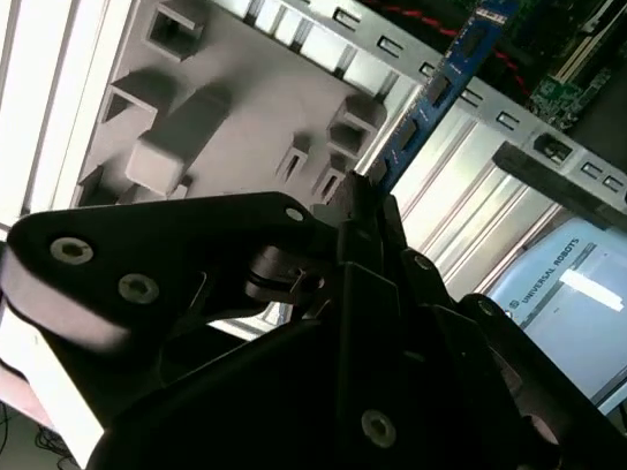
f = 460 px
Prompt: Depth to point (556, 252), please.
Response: ~0.404 metres

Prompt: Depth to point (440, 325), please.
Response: ~0.094 metres

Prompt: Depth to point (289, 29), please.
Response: ~0.352 metres

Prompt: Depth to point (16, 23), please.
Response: ~0.357 metres

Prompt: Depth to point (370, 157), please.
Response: ~0.400 metres

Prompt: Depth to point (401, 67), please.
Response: ~0.200 metres

